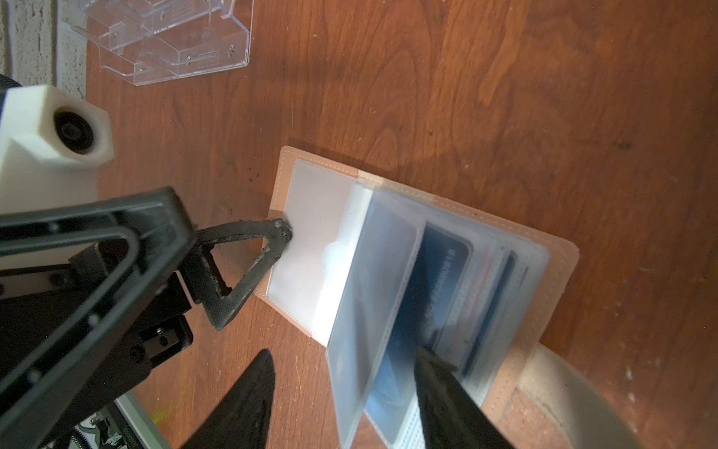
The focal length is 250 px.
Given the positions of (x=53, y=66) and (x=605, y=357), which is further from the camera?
(x=53, y=66)

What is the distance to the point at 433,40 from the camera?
0.399 ft

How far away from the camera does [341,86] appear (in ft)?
0.488

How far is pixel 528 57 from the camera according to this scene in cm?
10.3

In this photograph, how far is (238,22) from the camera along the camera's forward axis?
0.593 ft

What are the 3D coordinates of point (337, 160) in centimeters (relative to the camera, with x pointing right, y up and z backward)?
(-0.6, 3.4, -15.2)

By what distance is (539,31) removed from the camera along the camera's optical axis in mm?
101

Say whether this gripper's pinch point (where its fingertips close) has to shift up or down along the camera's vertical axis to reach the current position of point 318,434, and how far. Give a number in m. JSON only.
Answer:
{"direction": "down", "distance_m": 0.084}

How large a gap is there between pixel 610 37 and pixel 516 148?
0.044m

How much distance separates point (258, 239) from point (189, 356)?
0.156 m

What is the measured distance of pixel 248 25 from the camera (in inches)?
7.32

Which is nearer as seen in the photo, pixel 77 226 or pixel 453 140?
pixel 77 226

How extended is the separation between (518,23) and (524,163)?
0.054m

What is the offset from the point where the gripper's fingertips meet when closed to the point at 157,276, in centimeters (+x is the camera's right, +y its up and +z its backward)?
(-5.8, 3.5, 1.9)

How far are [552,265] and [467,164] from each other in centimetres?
5.1

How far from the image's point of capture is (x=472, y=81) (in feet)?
0.374

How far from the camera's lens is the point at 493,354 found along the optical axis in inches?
4.19

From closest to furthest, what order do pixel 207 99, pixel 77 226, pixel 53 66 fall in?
1. pixel 77 226
2. pixel 207 99
3. pixel 53 66

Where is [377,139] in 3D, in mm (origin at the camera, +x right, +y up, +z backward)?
(17, 42, -139)

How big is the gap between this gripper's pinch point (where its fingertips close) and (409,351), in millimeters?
26

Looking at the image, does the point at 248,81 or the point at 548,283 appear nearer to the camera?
the point at 548,283

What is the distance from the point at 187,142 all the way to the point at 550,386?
11.82 inches

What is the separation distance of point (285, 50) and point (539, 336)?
205 mm

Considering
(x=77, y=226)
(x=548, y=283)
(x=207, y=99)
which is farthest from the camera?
(x=207, y=99)

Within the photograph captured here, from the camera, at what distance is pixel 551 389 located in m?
0.104

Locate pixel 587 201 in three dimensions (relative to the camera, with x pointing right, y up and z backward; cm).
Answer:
(9.2, 0.7, -9.6)

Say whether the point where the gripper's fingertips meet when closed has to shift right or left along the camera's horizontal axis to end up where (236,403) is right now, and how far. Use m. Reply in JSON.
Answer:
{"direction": "left", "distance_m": 0.030}
